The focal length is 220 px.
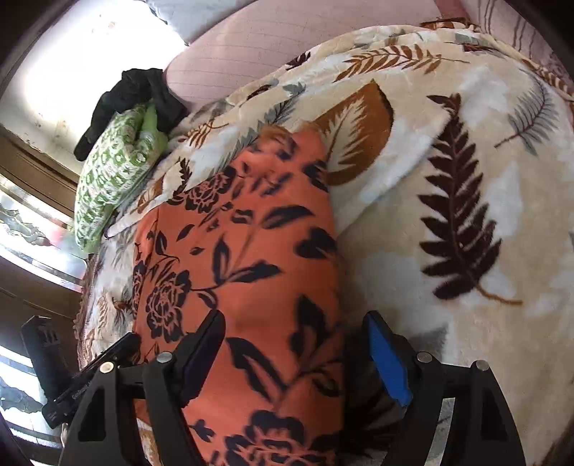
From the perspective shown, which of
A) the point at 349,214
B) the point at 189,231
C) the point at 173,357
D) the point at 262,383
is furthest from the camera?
the point at 189,231

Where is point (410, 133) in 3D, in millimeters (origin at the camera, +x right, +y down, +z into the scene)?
(107, -107, 155)

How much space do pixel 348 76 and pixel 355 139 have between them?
0.140 metres

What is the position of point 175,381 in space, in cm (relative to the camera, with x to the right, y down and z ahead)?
(-4.2, 4.7, 6.3)

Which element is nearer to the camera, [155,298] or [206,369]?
[206,369]

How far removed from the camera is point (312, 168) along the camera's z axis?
0.154m

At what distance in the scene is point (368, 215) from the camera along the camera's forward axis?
15.4cm

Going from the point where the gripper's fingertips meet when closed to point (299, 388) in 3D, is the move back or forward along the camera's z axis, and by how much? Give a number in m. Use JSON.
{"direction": "back", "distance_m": 0.038}

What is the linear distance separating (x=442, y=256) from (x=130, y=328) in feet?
1.310

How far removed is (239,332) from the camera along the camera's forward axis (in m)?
0.114

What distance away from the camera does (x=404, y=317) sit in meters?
0.117

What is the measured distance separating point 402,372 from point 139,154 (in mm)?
545

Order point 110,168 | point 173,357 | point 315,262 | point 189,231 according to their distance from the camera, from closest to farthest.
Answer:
point 173,357, point 315,262, point 189,231, point 110,168

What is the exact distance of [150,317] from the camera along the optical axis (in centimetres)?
17.3

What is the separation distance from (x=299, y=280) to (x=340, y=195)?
0.092 metres

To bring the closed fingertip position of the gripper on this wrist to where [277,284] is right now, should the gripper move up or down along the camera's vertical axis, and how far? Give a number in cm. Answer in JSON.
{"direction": "up", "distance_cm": 2.0}

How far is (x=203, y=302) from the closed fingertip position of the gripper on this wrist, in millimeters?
63

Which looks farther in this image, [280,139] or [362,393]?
[280,139]

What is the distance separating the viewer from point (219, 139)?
1.042 feet

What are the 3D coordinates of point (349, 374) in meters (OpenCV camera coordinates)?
(0.037, 0.076, 0.120)

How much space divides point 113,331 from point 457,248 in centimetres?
50.3

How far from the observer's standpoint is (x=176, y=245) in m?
0.193

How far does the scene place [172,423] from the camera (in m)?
0.041

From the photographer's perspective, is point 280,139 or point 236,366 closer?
point 236,366

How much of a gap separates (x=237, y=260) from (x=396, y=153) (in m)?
0.154

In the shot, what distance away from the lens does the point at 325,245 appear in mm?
124

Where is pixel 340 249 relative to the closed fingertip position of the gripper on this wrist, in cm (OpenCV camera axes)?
(3.5, -3.9, 2.7)
